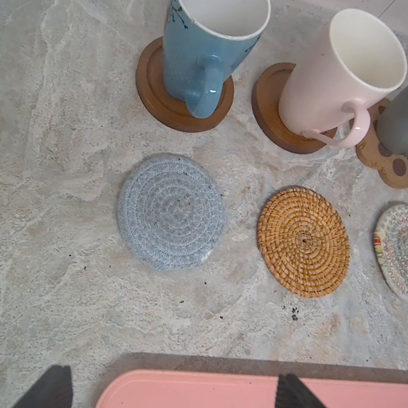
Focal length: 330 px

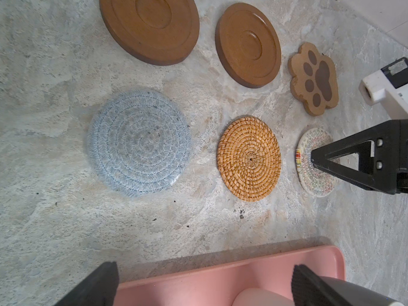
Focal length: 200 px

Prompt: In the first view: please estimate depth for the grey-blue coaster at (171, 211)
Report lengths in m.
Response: ~0.309 m

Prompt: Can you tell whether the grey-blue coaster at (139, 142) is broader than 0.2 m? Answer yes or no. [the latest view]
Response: no

